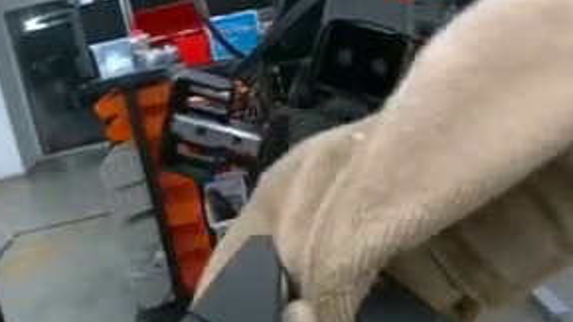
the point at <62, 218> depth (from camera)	512 cm.
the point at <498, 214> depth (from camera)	11 cm.
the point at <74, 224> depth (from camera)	499 cm.
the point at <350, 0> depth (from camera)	35 cm.
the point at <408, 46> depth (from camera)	33 cm.
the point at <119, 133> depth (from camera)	283 cm.
